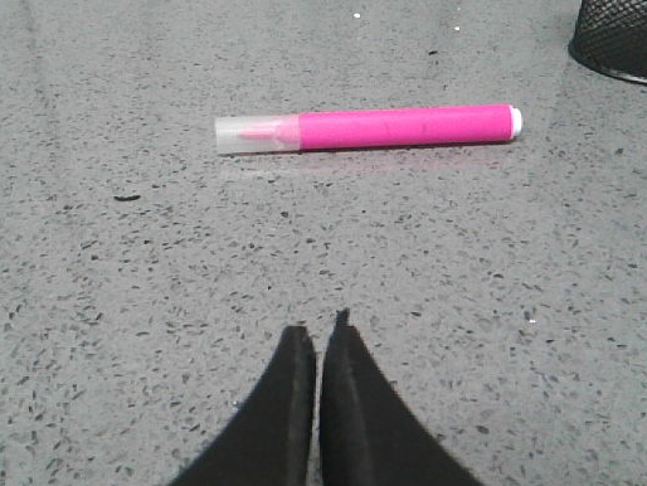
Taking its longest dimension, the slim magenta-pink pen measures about 5 inches.
